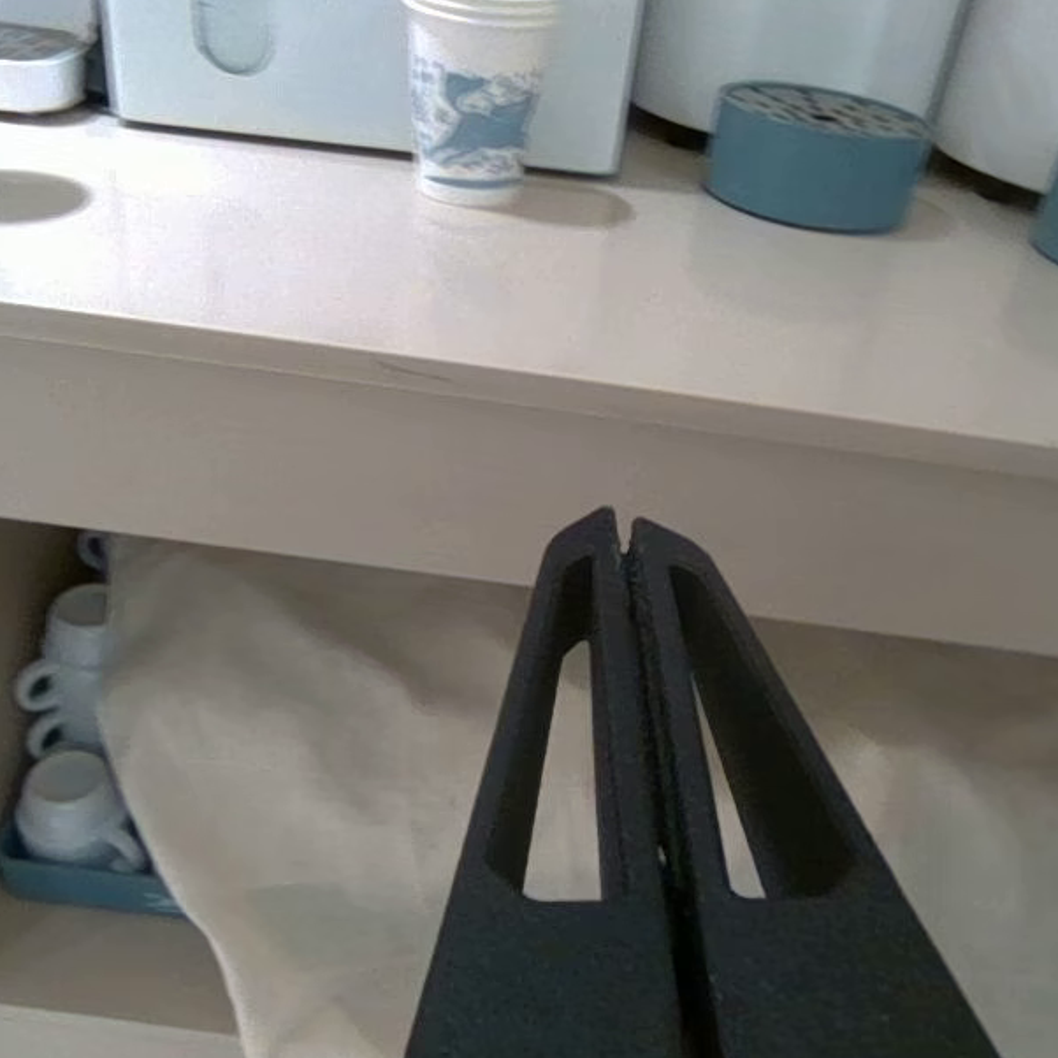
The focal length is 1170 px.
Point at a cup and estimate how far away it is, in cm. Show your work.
Location: (480, 11)
Opposite edges: (409, 77), (536, 95)
Size in the image = √((536 - 409)² + (95 - 77)²) = 128 px
Actual size ≈ 6.2 cm
Distance from the camera = focal length × actual size / size in the image = 1170 × 6.2 / 128 = 56.7 cm
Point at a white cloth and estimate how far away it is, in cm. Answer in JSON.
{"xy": [308, 673], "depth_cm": 75.7}
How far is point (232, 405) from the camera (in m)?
0.461
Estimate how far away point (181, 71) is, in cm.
61.7
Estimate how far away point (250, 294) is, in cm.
47.1
